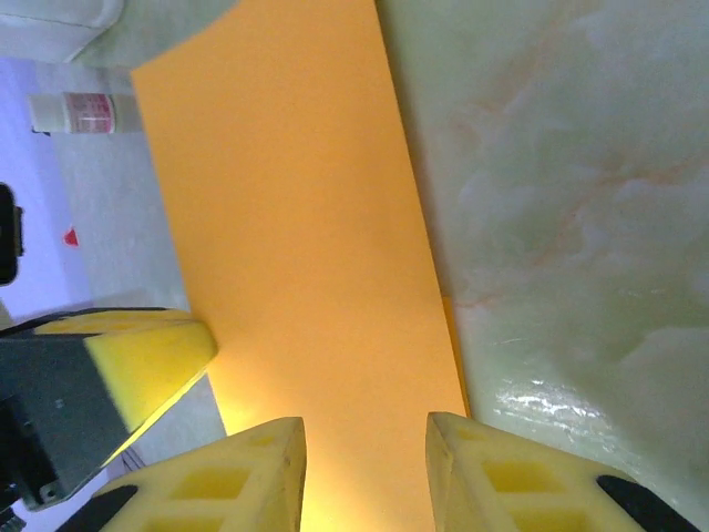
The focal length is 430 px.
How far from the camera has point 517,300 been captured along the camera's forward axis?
4.04 inches

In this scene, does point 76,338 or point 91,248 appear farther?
point 91,248

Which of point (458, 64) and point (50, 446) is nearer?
point (458, 64)

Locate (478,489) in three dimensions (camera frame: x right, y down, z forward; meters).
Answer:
(0.017, 0.032, 0.061)

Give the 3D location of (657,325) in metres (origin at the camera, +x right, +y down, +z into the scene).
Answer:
(0.057, 0.011, 0.081)

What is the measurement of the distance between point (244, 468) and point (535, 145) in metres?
0.084

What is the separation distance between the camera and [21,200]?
0.631 m

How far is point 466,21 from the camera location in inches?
3.84

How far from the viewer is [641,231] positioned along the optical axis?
80 mm

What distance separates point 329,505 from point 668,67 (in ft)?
0.525

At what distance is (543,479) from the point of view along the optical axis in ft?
0.224

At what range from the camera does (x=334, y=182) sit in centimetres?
13.0

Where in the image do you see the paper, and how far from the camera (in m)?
[300, 222], 0.137 m

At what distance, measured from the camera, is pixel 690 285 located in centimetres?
7.6

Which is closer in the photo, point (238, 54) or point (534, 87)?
point (534, 87)

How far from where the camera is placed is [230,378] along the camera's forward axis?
16.4 cm

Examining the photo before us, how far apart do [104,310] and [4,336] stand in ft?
0.130
